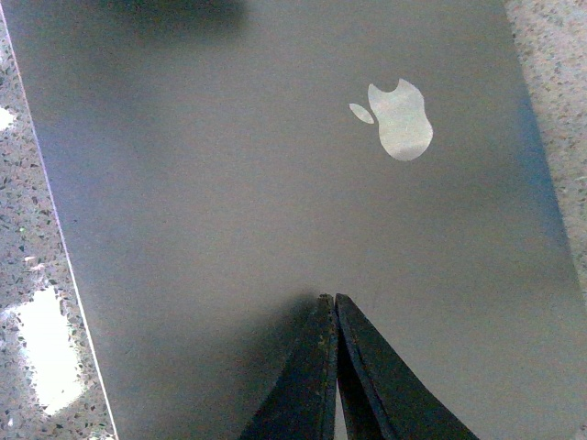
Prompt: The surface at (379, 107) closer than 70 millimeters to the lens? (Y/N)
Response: N

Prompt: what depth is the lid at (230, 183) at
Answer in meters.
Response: Around 0.096 meters.

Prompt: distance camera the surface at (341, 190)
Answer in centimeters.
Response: I'd say 11.1 centimeters.

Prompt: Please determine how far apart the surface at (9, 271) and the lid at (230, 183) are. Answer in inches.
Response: 4.5 inches

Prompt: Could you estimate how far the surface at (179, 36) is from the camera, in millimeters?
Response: Maybe 94 millimeters.

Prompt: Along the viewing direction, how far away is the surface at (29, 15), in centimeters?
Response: Approximately 8.0 centimeters.

